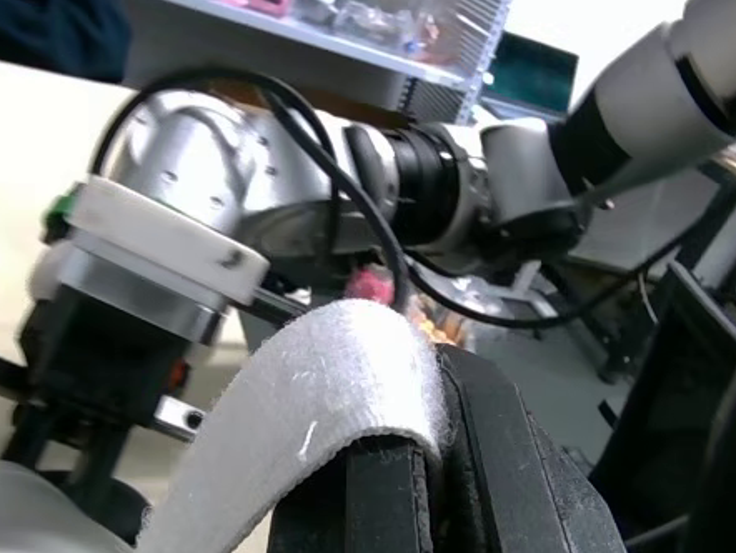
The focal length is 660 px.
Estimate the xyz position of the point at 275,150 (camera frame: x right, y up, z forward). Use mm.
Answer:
(-38, 52, 274)

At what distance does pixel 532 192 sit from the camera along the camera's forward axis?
336 millimetres

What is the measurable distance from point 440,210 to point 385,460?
275 millimetres

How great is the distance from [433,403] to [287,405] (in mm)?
16

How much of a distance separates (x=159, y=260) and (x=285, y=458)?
126mm

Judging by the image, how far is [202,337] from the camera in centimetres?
19.1

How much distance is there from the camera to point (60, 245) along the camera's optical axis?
0.703 ft

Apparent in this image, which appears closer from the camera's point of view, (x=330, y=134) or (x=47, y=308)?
(x=47, y=308)

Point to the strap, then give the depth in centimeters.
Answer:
(323, 400), 6.8 centimeters

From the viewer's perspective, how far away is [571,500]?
65mm

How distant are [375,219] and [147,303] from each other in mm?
98

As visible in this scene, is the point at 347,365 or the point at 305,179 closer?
the point at 347,365

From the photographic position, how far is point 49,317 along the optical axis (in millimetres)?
195

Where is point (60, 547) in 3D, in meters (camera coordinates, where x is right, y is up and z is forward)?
(-0.081, -0.071, 0.166)

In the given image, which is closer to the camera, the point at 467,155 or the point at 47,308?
the point at 47,308

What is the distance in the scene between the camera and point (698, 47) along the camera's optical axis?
0.278 meters

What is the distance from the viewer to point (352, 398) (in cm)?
6.7

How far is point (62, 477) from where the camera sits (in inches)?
7.84
